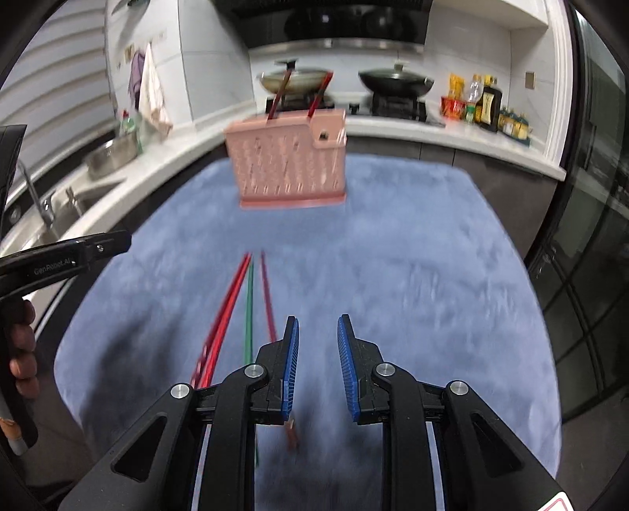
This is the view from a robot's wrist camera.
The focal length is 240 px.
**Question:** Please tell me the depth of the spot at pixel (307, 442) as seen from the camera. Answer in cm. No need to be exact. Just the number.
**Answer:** 16

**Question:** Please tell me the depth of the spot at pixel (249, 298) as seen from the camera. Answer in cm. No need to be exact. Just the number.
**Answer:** 26

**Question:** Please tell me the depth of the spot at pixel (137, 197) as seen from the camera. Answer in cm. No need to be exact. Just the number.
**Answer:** 44

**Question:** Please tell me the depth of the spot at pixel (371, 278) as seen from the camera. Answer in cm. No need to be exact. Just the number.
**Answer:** 28

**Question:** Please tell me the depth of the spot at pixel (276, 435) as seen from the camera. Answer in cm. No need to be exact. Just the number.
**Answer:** 16

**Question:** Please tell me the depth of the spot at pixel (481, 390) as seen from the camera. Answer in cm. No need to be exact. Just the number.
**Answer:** 17

